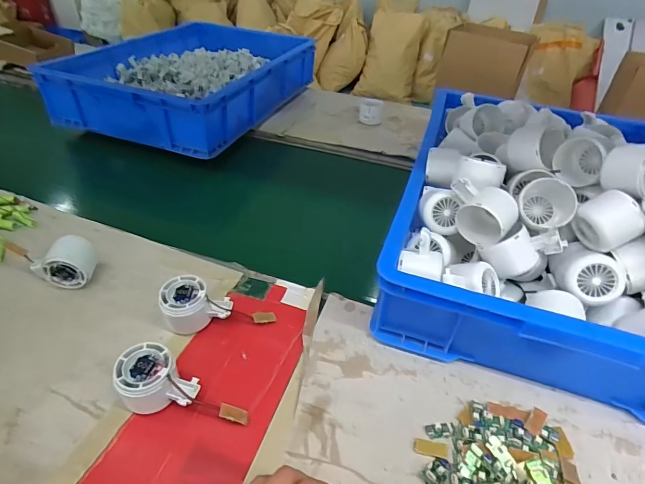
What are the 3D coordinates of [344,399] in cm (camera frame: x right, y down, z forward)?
(2.4, 17.2, 43.6)

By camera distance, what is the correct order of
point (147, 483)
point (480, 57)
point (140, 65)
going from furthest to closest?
point (480, 57) → point (140, 65) → point (147, 483)

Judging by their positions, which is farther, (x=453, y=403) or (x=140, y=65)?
(x=140, y=65)

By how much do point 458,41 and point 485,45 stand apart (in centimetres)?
15.5

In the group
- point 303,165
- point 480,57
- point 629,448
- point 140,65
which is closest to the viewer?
point 629,448

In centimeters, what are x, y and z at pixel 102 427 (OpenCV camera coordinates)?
(-22.2, 18.7, 40.2)

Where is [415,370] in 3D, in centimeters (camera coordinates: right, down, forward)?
(10.9, 15.2, 46.9)

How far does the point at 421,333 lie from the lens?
47.7 centimetres

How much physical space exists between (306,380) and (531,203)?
350mm

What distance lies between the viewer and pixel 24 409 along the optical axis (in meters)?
0.42

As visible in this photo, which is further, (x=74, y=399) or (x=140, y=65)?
(x=140, y=65)

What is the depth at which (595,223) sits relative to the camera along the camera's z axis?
1.426 ft

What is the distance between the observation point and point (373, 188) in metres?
0.77

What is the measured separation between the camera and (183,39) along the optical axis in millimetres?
1132

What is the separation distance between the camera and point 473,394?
0.45 m

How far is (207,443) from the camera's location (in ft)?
1.31

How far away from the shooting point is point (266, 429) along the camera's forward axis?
0.41 meters

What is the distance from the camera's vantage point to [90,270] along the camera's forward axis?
1.777 feet

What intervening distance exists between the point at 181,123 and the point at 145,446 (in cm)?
55.2

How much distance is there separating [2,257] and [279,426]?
0.48 m

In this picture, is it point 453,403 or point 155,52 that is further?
point 155,52

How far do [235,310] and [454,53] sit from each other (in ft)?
7.74

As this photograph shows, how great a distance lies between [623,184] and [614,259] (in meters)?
0.08
